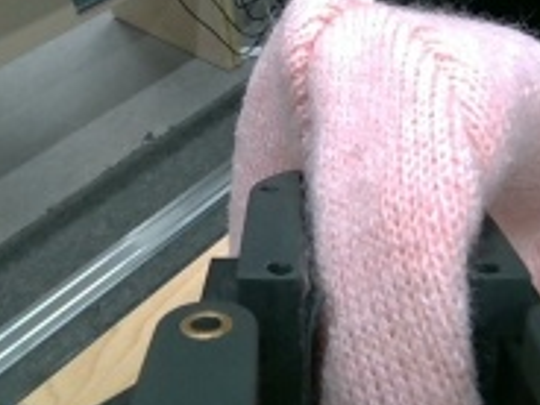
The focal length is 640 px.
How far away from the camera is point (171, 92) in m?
1.703

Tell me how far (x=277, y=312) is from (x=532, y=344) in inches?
1.16

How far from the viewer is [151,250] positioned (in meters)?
1.316

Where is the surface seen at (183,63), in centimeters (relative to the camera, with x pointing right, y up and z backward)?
(-24.4, 39.6, -180.7)

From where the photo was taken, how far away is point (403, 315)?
0.080 meters

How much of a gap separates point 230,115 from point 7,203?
1.847ft

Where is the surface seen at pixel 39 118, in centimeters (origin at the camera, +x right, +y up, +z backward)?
(-60.6, 22.1, -169.2)

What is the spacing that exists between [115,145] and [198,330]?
5.095 ft

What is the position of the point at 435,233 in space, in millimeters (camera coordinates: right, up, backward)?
(21, -4, -82)

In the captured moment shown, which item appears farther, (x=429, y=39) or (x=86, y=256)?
(x=86, y=256)

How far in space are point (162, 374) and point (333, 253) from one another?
0.100ft

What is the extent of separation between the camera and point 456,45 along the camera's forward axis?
93 mm

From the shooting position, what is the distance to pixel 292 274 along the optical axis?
7.9 cm

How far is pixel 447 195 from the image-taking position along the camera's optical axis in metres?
0.083

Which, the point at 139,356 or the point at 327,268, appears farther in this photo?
the point at 139,356

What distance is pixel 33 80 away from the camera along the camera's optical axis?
5.992ft

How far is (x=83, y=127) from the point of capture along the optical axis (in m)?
1.641

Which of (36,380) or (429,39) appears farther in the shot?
(36,380)

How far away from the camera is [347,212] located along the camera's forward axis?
87 millimetres

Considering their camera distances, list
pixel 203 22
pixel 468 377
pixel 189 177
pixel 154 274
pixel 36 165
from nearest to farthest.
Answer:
pixel 468 377, pixel 154 274, pixel 189 177, pixel 36 165, pixel 203 22

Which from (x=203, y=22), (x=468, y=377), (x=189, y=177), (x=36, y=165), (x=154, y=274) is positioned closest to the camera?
(x=468, y=377)

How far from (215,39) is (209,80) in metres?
0.110

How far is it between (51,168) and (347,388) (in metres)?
1.554
